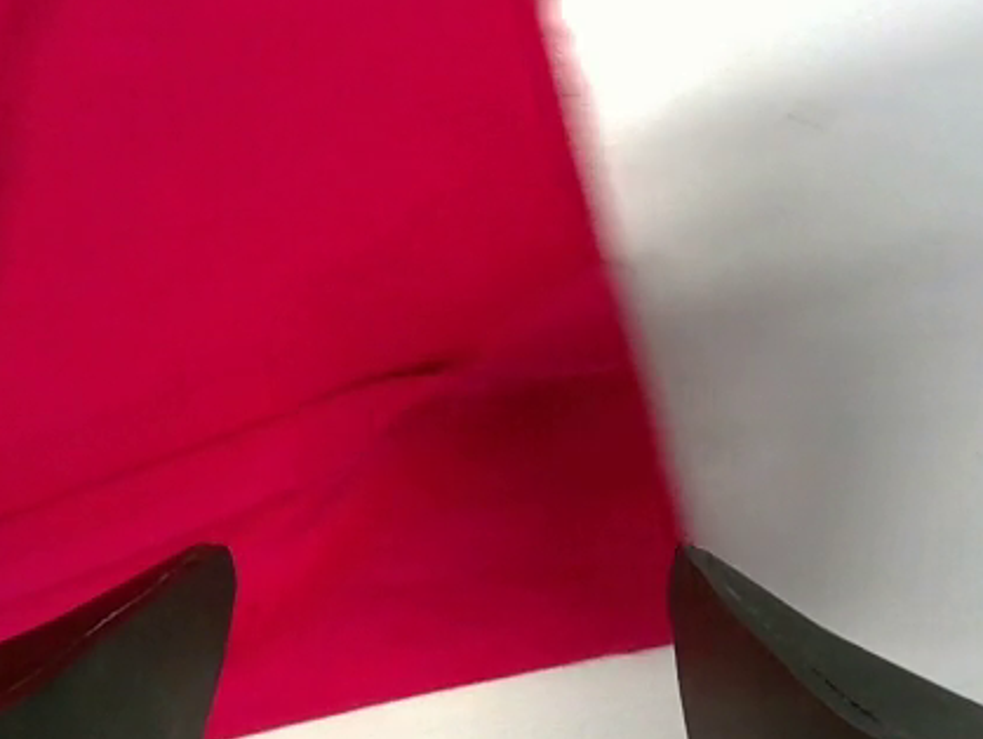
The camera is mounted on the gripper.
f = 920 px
Input: How close are the fingertips to the red cloth located at (x=165, y=229), distance-wise, in millimetres?
Output: 126 millimeters
